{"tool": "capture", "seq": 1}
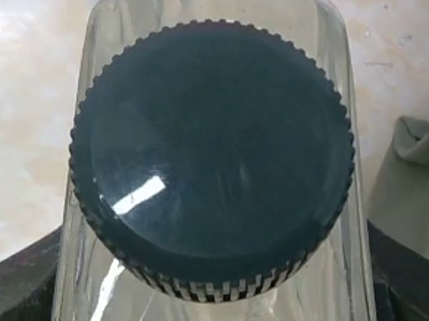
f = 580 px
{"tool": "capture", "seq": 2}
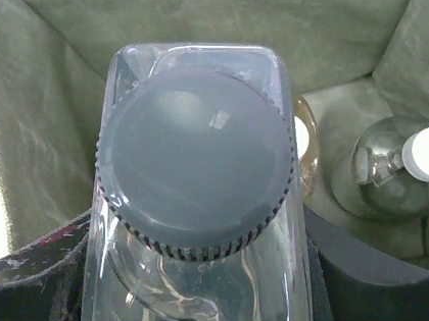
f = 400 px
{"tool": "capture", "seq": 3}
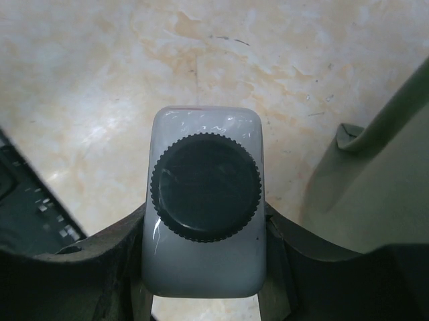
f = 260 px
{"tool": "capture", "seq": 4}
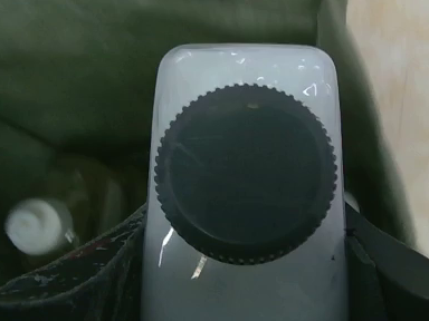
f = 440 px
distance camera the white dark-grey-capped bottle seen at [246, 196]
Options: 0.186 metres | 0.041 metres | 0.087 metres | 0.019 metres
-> 0.087 metres
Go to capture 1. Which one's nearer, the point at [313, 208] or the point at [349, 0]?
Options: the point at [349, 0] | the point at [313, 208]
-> the point at [313, 208]
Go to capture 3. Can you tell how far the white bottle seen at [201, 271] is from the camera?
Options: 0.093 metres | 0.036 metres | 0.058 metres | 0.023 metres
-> 0.093 metres
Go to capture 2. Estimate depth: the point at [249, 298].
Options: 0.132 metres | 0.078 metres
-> 0.078 metres
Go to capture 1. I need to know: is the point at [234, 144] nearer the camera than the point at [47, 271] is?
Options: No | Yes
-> Yes
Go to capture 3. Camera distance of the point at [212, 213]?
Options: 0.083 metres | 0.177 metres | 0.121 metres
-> 0.083 metres
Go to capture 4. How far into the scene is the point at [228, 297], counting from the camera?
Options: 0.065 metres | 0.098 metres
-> 0.098 metres
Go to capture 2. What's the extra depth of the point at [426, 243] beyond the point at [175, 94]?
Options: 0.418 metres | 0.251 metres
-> 0.251 metres
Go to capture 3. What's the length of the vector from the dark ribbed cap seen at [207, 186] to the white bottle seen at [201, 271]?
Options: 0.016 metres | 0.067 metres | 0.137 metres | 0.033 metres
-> 0.033 metres
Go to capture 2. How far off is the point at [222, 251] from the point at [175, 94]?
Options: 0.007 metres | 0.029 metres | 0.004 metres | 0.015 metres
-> 0.029 metres
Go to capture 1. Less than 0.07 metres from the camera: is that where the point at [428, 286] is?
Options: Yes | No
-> No
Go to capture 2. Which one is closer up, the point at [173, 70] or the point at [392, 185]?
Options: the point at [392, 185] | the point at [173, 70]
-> the point at [173, 70]
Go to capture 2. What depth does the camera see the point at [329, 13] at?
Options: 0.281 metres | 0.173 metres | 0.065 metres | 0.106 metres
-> 0.281 metres
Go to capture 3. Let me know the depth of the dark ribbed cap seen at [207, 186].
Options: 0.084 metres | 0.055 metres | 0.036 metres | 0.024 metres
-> 0.084 metres
